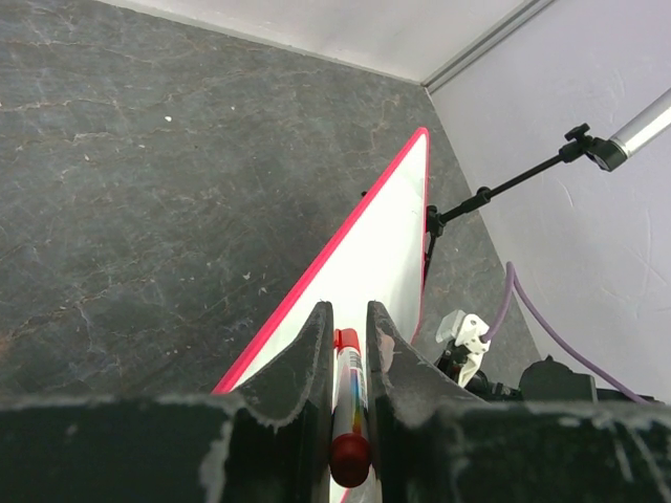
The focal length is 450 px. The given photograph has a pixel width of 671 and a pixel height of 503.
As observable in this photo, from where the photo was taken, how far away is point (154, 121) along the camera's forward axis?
20.27 inches

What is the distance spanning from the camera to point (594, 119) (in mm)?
804

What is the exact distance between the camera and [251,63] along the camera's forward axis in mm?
656

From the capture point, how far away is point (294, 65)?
2.353 feet

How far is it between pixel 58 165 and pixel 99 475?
474mm

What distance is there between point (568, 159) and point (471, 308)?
331mm

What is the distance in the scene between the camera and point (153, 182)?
485 millimetres

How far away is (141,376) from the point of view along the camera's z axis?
40.8cm

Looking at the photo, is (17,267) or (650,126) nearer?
(17,267)

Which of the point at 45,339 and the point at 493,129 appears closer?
the point at 45,339

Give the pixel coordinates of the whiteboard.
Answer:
(382, 241)

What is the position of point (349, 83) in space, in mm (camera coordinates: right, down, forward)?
(26, -298, 802)

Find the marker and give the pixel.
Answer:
[350, 383]

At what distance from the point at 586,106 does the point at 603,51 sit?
9.5 cm

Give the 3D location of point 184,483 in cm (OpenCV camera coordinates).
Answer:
(-1.1, 1.6, 3.2)

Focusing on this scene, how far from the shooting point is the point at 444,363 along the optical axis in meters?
0.496

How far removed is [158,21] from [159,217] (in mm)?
272

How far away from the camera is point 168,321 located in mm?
442

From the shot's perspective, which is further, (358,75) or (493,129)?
(493,129)
